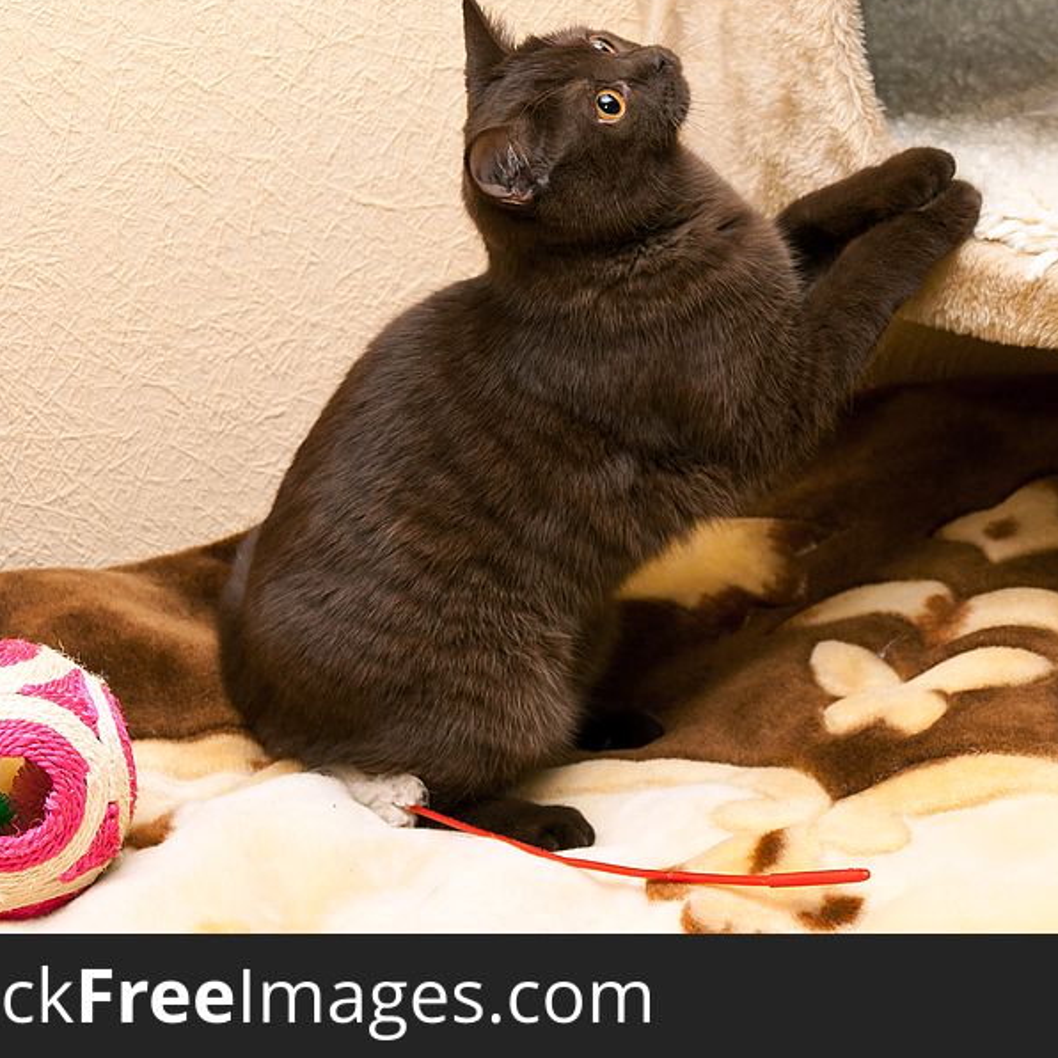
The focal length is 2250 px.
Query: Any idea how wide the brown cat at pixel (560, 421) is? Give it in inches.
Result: 5.8
